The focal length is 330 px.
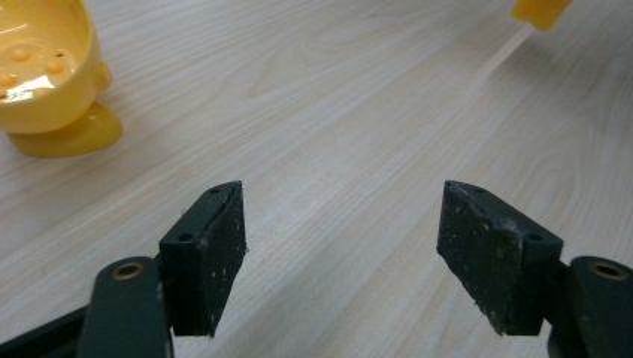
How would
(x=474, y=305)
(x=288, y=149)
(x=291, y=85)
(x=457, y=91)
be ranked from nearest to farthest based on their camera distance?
(x=474, y=305) → (x=288, y=149) → (x=291, y=85) → (x=457, y=91)

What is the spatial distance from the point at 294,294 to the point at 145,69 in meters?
0.179

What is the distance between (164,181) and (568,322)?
16.9 cm

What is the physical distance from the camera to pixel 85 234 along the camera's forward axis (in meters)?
0.148

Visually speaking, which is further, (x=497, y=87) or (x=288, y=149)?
(x=497, y=87)

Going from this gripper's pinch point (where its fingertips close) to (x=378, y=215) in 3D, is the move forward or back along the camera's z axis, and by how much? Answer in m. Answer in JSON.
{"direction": "forward", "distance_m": 0.064}

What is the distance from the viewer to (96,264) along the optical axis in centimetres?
14.1

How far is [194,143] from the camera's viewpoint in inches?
7.35

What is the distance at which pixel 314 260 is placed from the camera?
157mm

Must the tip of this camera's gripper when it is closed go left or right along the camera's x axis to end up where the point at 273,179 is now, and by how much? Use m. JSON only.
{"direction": "left", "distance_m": 0.033}

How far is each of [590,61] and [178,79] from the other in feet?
1.228

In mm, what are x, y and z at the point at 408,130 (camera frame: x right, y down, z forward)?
(62, -33, 221)

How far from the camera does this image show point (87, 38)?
15.5 cm

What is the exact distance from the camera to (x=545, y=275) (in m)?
0.067

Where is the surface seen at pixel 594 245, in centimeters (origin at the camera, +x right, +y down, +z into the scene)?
(16.2, 3.9, 18.7)

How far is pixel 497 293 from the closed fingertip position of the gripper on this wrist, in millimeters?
54

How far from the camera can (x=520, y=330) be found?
7.1 centimetres

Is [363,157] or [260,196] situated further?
[363,157]

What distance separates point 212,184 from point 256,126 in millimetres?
49

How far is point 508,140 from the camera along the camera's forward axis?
9.04 inches

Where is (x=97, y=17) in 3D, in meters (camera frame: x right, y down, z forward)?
(-0.166, -0.123, 0.243)

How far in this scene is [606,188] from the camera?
0.707ft

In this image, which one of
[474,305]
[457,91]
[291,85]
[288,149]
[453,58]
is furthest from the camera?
[453,58]

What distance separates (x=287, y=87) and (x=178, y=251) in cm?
18.0

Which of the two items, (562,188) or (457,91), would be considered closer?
(562,188)

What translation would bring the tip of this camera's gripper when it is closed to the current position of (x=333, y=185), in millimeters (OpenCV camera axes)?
(0, -4, 71)

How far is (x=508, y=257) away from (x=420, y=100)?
7.49 inches
